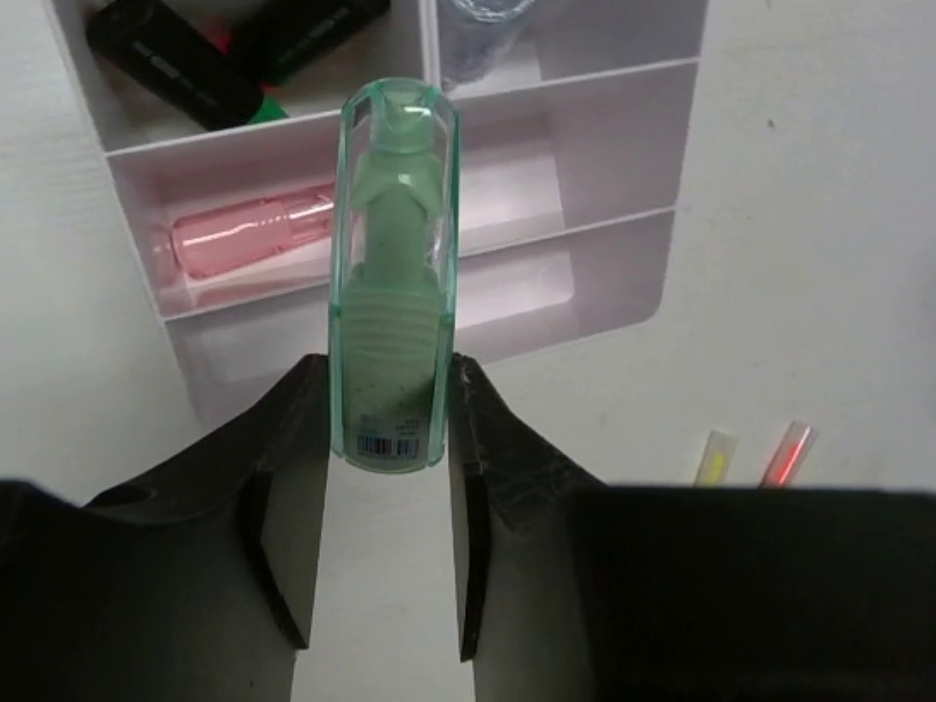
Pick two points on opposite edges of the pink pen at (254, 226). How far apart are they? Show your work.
Real size: about 2.4 cm
Edge pixels: (249, 203), (263, 258)
Apparent size = sqrt((263 - 249)^2 + (258 - 203)^2) = 57 px
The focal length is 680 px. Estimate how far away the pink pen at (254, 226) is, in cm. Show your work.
Distance = focal length * real size / apparent size = 680 * 2.4 / 57 = 28.6 cm
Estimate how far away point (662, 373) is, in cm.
36.6
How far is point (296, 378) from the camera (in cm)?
12.6
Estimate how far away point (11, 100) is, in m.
0.275
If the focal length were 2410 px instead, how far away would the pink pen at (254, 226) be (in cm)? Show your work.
Distance = focal length * real size / apparent size = 2410 * 2.4 / 57 = 101.5 cm
